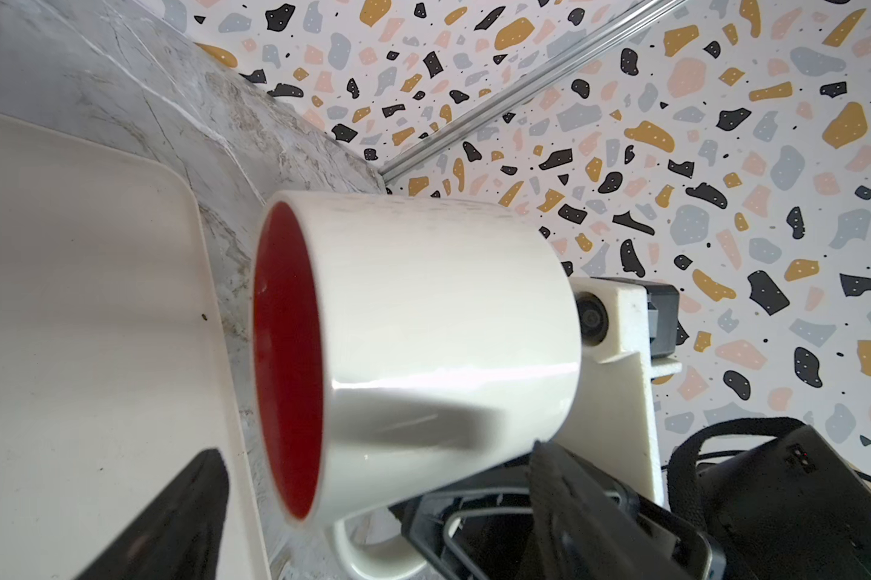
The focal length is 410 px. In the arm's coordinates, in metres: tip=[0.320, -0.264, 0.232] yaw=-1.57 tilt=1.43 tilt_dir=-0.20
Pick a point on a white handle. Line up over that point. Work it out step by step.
White handle: pixel (379, 562)
Where the gripper would land: (382, 467)
Error right in the picture ~ 0.042 m
Error up in the picture ~ -0.006 m
Picture right, in the arm's axes = (cos(yaw), sin(yaw)) = (cos(-1.57), sin(-1.57)) = (0.001, -1.000)
Picture up, in the arm's axes = (-sin(yaw), cos(yaw)) = (1.000, 0.001)
Move = error right * picture right + error up * picture up = 0.042 * (0.001, -1.000) + (-0.006) * (1.000, 0.001) = (-0.006, -0.042) m
New position = tip + move = (0.320, -0.264) + (-0.006, -0.042) = (0.314, -0.306) m
Distance to move = sqrt((-0.006)**2 + (-0.042)**2) = 0.042 m
Lined up to begin with (within 0.02 m)? 0.042 >= 0.02, so no
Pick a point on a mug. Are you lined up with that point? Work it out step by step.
Mug: pixel (419, 348)
Where the gripper would land: (382, 467)
Error right in the picture ~ -0.016 m, after correcting for the viewing angle (in raw pixels, the point is right of the landing spot)
Error up in the picture ~ 0.013 m
Picture right, in the arm's axes = (cos(yaw), sin(yaw)) = (cos(-1.57), sin(-1.57)) = (0.001, -1.000)
Picture up, in the arm's axes = (-sin(yaw), cos(yaw)) = (1.000, 0.001)
Move = error right * picture right + error up * picture up = -0.016 * (0.001, -1.000) + 0.013 * (1.000, 0.001) = (0.013, 0.016) m
New position = tip + move = (0.320, -0.264) + (0.013, 0.016) = (0.333, -0.248) m
Distance to move = sqrt(0.013**2 + 0.016**2) = 0.021 m
Lined up (within 0.02 m)? 0.021 >= 0.02, so no
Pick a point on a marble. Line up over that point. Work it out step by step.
Marble: pixel (40, 46)
Where the gripper would land: (382, 467)
Error right in the picture ~ -0.149 m
Error up in the picture ~ 0.282 m
Picture right, in the arm's axes = (cos(yaw), sin(yaw)) = (cos(-1.57), sin(-1.57)) = (0.001, -1.000)
Picture up, in the arm's axes = (-sin(yaw), cos(yaw)) = (1.000, 0.001)
Move = error right * picture right + error up * picture up = -0.149 * (0.001, -1.000) + 0.282 * (1.000, 0.001) = (0.282, 0.149) m
New position = tip + move = (0.320, -0.264) + (0.282, 0.149) = (0.602, -0.115) m
Distance to move = sqrt(0.282**2 + 0.149**2) = 0.319 m
Lined up to begin with (within 0.02 m)? 0.319 >= 0.02, so no
